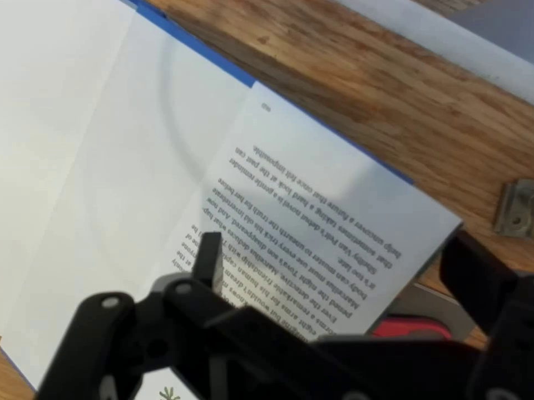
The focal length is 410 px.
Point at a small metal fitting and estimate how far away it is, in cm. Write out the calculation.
Position in the image: (519, 213)
Endpoints: (515, 237), (530, 178)
Apparent span = √((530 − 515)² + (237 − 178)²) = 61 px
Real span ≈ 3.5 cm
Distance from the camera = focal length × real span ÷ apparent span = 410 × 3.5 ÷ 61 = 23.5 cm
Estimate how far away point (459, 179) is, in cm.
23.6
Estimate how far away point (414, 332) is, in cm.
26.0
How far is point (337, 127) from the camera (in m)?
0.233
